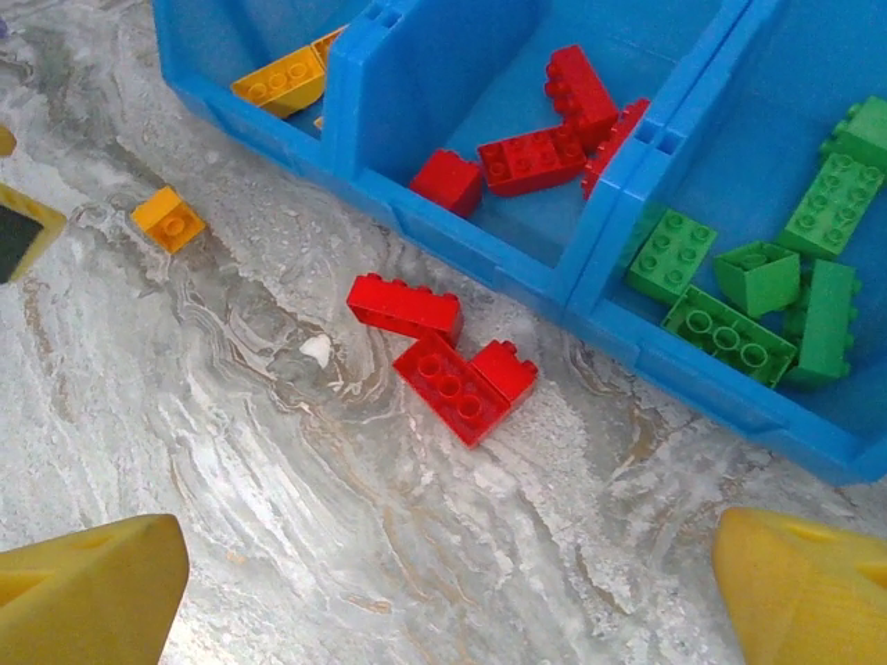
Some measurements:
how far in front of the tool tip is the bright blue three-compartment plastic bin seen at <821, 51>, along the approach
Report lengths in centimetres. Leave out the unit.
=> 28.2
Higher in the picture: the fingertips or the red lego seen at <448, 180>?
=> the red lego seen at <448, 180>
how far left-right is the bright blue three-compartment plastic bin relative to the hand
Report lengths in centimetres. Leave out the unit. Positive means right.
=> 21.9
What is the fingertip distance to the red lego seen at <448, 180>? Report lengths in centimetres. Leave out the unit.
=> 26.6
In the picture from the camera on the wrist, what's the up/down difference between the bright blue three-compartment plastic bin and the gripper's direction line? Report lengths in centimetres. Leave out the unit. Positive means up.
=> 8.7
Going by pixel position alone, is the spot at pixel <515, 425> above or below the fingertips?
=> above
